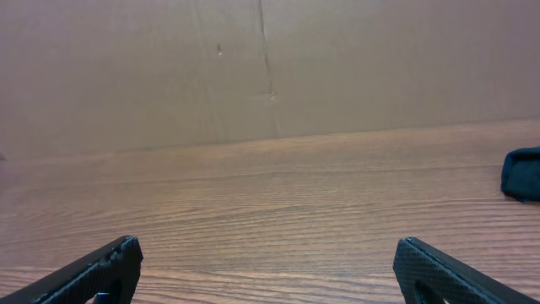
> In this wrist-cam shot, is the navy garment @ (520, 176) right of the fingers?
yes
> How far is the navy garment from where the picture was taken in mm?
343
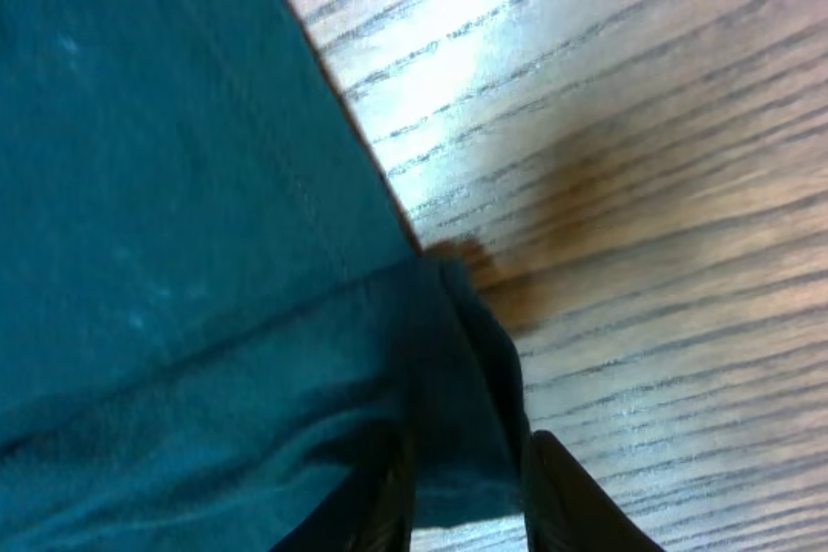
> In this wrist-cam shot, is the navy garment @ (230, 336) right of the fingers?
no
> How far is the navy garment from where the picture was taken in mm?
128
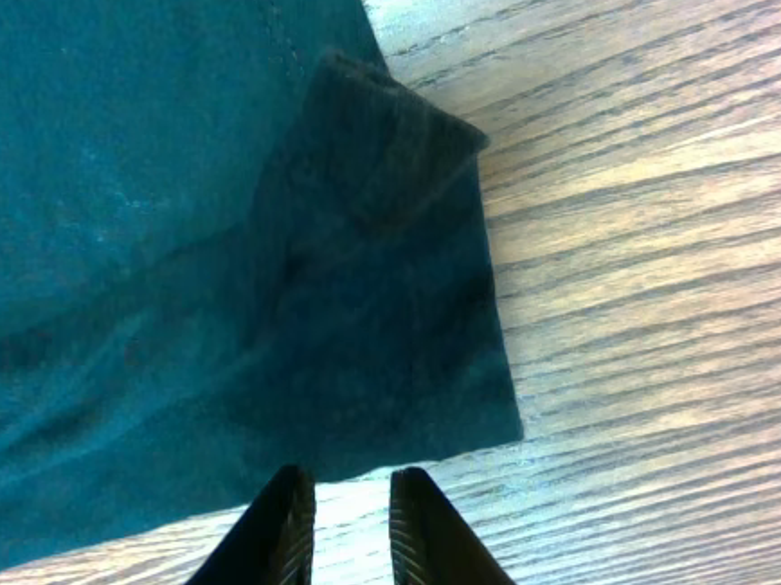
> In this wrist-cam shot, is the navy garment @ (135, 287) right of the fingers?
no
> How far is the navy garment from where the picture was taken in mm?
142
